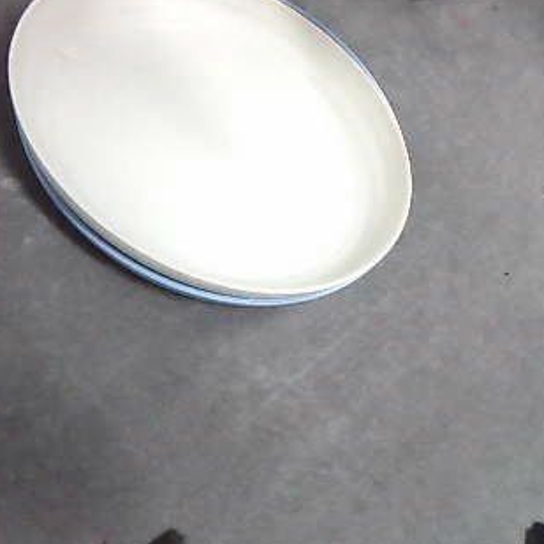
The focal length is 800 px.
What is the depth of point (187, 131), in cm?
41.6
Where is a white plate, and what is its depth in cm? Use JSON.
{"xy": [194, 115], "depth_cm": 42.3}
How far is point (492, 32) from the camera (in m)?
0.562
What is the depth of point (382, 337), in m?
0.425
